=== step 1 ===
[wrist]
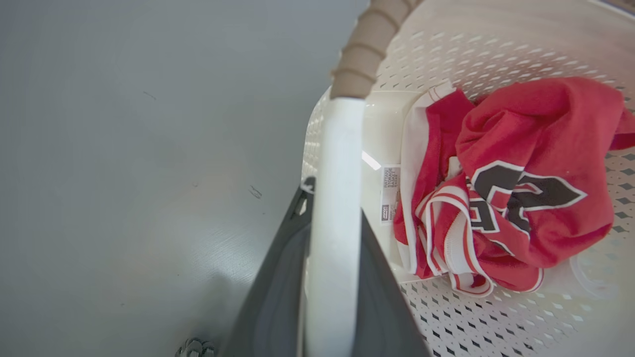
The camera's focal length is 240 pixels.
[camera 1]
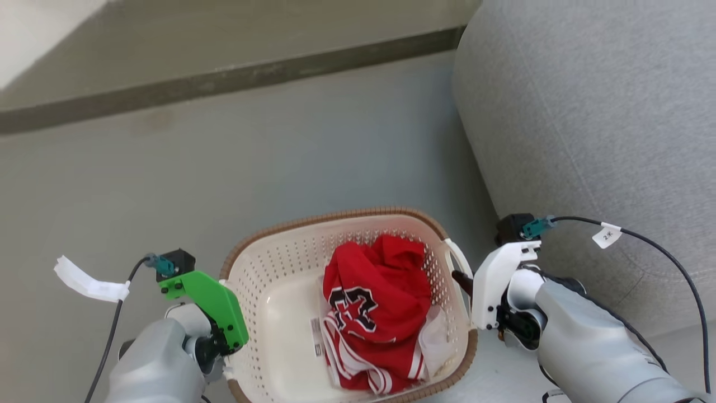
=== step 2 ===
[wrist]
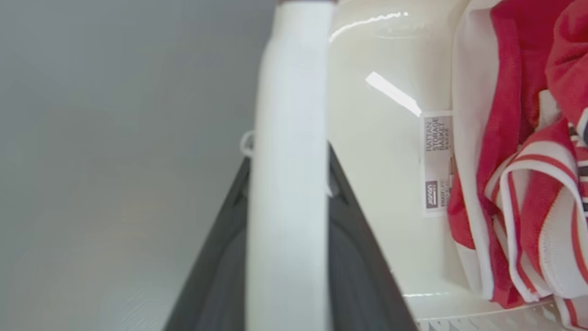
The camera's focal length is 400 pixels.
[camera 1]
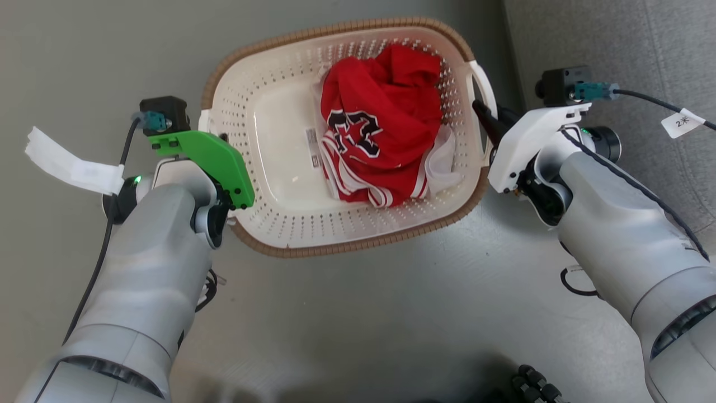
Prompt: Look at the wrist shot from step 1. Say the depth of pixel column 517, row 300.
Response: 19.3 centimeters

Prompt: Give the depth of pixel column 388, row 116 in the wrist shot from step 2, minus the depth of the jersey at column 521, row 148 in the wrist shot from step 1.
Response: 6.6 centimeters

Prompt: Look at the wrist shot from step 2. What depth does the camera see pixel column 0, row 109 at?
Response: 19.0 centimeters

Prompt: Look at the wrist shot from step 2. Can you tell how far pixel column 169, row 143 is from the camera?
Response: 20.3 centimeters

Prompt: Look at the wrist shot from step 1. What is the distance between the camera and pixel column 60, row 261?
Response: 18.1 centimeters

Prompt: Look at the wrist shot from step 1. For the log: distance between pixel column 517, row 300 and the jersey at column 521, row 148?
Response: 14.3 centimeters

